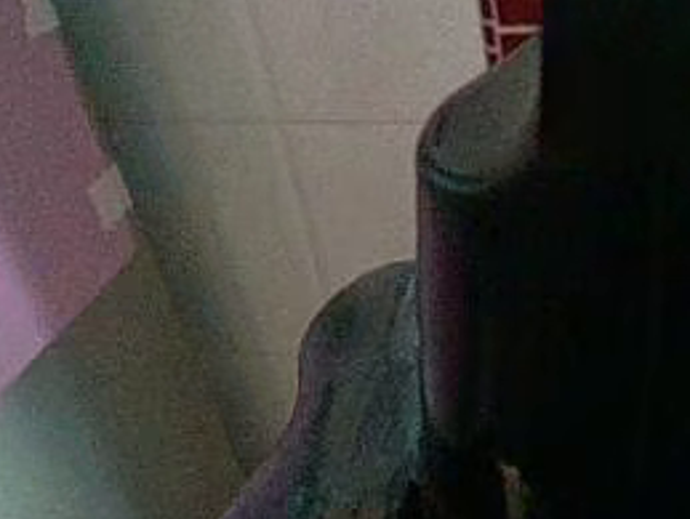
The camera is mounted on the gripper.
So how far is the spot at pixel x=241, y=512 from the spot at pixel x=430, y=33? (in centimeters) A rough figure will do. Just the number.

73

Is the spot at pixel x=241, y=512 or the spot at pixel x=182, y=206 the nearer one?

spot at pixel x=241, y=512

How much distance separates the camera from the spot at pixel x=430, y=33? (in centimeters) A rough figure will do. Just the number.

77

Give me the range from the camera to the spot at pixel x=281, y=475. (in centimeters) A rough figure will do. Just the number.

7

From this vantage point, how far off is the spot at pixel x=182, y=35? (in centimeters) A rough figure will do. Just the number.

86

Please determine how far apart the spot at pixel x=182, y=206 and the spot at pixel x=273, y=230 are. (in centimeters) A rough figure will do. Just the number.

8

